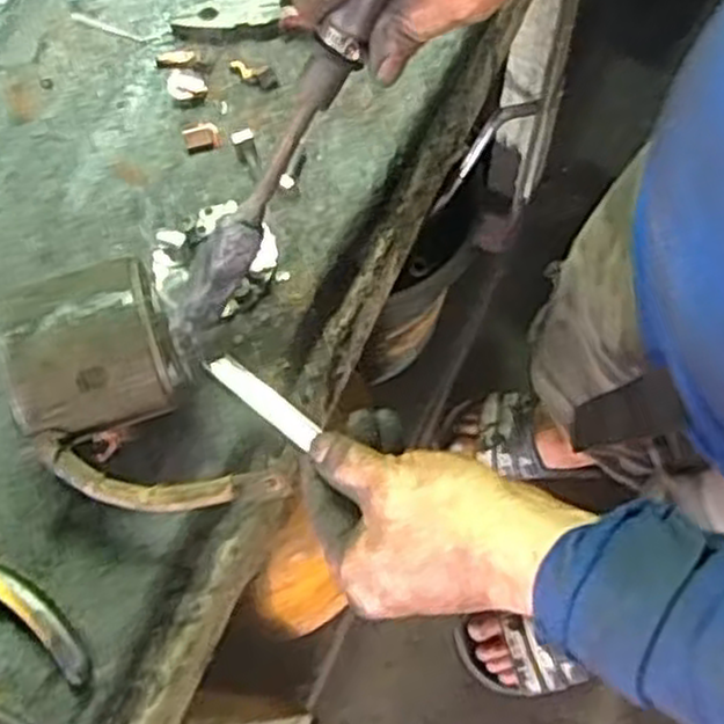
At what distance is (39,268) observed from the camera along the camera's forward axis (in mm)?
536

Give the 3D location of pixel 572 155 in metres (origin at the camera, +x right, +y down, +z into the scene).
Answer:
(0.356, -0.353, 1.481)

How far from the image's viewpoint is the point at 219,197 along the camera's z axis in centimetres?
54.6

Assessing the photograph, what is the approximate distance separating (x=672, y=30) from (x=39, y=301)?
4.455 feet

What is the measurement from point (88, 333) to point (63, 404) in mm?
35

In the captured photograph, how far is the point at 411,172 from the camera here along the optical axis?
1.885ft

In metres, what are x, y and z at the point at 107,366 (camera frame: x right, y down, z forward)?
(-0.121, -0.001, 0.440)

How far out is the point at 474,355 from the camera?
1.359 meters

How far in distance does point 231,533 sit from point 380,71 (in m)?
0.258

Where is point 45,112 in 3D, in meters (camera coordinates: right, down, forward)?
(-0.200, -0.160, 0.562)

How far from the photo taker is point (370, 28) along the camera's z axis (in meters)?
0.383

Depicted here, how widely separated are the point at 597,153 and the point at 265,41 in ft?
3.366

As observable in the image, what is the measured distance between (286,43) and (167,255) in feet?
0.557

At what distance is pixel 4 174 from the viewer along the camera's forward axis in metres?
0.549

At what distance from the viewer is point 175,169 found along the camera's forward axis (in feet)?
1.819

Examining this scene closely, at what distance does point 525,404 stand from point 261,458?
804 mm

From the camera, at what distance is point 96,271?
0.460 meters

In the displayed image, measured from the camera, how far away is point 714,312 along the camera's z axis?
1.107 ft
